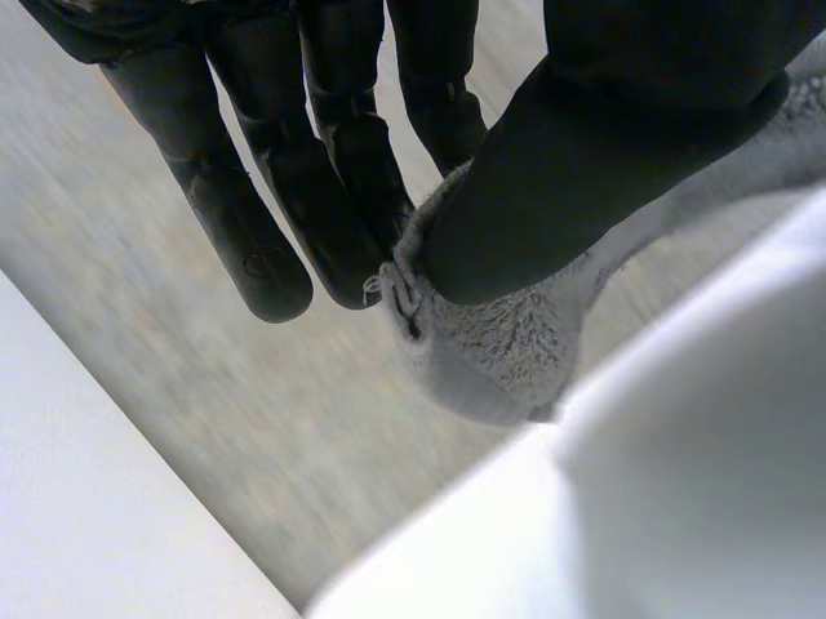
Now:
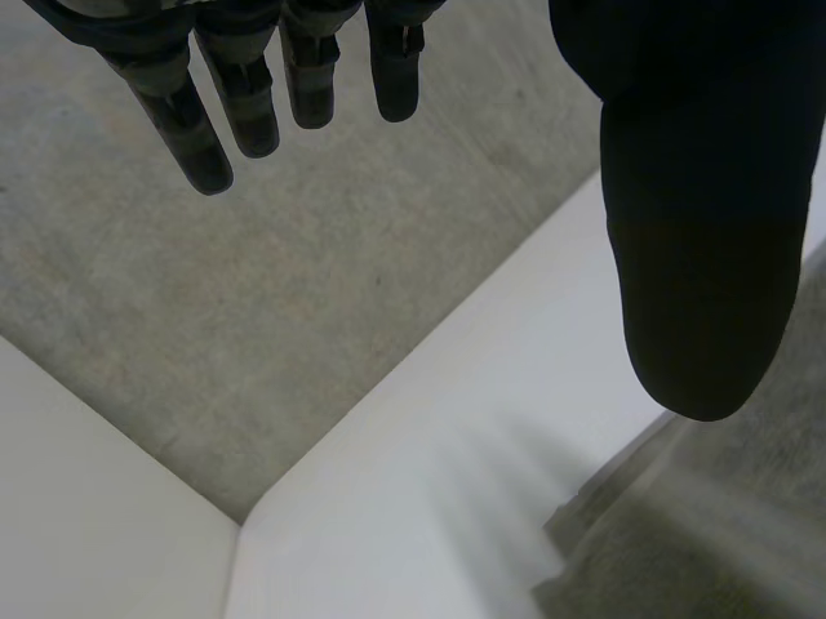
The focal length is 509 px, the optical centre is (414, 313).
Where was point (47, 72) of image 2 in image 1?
[210, 243]
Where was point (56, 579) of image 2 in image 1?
out of view
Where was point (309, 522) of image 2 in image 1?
out of view
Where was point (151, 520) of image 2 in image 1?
out of view
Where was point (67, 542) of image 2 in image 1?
out of view
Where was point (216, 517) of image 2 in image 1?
out of view
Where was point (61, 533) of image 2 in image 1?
out of view
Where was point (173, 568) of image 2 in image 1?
out of view
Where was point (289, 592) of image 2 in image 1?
out of view
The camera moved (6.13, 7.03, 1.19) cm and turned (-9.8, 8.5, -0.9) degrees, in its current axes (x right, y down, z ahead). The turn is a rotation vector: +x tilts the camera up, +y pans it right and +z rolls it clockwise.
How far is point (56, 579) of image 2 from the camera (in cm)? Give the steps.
In image 1: out of view, so can't triangulate
Estimated depth ≈ 38.5 cm
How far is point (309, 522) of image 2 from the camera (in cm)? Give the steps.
In image 1: out of view, so can't triangulate
Estimated depth ≈ 52.7 cm
